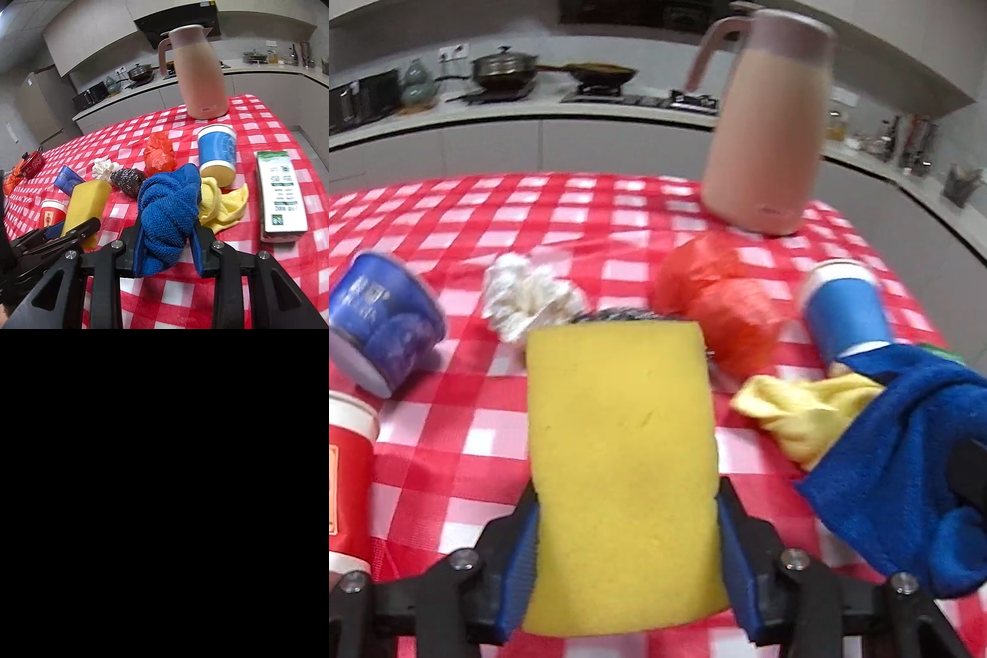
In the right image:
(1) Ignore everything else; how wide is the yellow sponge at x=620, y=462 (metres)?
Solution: 0.054 m
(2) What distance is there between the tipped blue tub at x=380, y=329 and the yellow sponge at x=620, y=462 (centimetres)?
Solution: 14.8 cm
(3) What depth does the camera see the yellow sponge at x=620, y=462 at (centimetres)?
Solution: 10.6 cm
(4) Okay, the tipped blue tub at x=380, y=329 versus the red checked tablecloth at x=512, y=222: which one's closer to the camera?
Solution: The tipped blue tub
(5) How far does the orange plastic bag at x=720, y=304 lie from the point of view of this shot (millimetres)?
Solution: 219 mm
